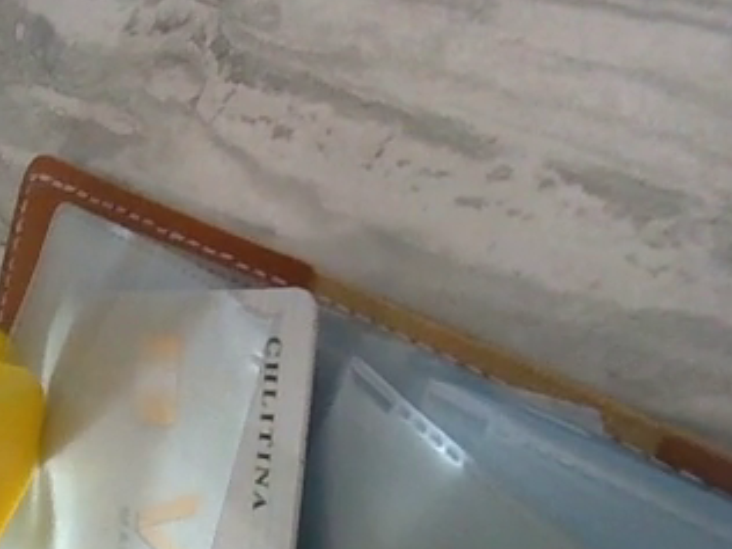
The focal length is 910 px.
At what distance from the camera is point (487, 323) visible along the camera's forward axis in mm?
96

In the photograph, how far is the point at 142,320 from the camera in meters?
0.11

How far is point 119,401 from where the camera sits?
108 mm

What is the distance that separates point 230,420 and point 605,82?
0.05m

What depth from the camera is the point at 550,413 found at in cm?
8.7

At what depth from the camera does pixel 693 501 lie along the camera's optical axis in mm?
78

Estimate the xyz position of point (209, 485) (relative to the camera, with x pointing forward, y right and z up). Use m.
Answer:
(0.098, -0.017, -0.023)

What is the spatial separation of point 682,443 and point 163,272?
2.56 inches

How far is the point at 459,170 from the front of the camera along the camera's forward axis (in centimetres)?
10.0

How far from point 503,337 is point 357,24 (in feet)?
0.14

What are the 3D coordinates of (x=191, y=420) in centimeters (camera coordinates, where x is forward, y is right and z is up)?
(10.1, -2.0, -1.7)

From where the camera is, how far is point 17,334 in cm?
12.8

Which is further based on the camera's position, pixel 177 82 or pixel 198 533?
pixel 177 82

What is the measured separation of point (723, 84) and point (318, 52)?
4.6 centimetres

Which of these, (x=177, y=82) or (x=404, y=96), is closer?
(x=404, y=96)

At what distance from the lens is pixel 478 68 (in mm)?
100

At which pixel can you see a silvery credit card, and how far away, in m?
(181, 482), 0.100 m
